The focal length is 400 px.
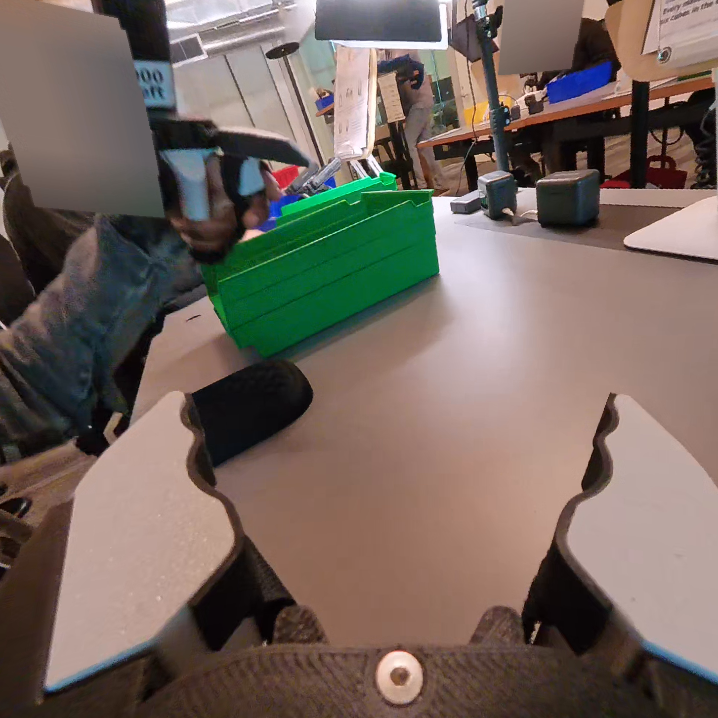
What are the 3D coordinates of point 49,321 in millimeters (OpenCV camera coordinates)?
(-282, -30, 410)

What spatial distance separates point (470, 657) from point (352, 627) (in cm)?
16.2

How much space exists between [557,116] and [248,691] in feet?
7.798

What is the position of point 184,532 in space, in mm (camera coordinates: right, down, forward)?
(-31, 32, 74)

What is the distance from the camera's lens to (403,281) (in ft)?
1.734

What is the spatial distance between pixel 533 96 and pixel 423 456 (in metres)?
2.526

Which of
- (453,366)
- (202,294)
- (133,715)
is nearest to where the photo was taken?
(133,715)

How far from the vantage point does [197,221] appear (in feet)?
1.251

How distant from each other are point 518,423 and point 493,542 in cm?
9.4

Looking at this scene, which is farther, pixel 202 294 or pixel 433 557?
pixel 202 294

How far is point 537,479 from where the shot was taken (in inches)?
8.43

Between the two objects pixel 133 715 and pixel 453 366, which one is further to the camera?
pixel 453 366

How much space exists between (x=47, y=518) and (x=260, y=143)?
1.049 feet

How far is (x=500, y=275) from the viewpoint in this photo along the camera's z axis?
48.1cm

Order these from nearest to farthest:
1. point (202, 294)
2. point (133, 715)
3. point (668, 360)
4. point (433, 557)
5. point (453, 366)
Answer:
1. point (133, 715)
2. point (433, 557)
3. point (668, 360)
4. point (453, 366)
5. point (202, 294)

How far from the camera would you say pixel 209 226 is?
38.5 cm

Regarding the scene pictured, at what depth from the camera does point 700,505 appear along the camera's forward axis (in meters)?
0.070

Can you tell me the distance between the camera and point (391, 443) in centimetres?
28.6

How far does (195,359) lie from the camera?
1.894ft

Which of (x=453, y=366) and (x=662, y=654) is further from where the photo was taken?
(x=453, y=366)

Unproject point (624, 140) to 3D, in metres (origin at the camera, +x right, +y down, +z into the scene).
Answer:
(2.607, -2.086, 3.870)

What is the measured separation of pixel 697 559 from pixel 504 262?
49.9 cm

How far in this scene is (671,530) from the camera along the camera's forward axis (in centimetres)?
6.5
